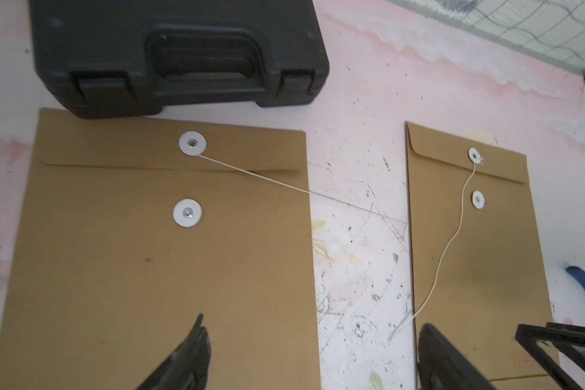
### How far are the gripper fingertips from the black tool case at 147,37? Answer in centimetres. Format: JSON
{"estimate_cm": 23.8}

